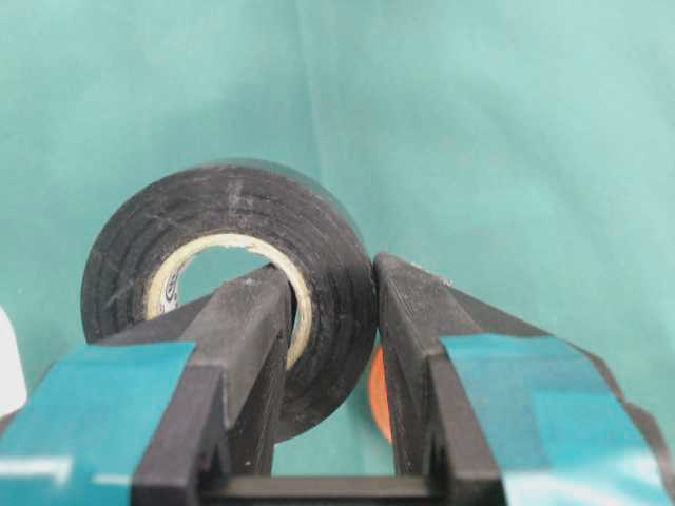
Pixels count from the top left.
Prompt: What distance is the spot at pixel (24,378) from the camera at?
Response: Measured from the camera, the spot at pixel (24,378) is 35.2 cm away.

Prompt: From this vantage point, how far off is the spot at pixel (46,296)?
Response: The spot at pixel (46,296) lies at roughly 35.4 cm from the camera.

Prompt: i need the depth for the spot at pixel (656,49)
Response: The picture puts the spot at pixel (656,49) at a depth of 35.0 cm.

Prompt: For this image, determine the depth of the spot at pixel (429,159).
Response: By my estimate, the spot at pixel (429,159) is 35.1 cm from the camera.

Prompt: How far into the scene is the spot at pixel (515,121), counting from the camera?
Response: The scene depth at the spot at pixel (515,121) is 35.1 cm.

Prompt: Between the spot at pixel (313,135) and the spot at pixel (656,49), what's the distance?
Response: The straight-line distance between the spot at pixel (313,135) and the spot at pixel (656,49) is 18.6 cm.

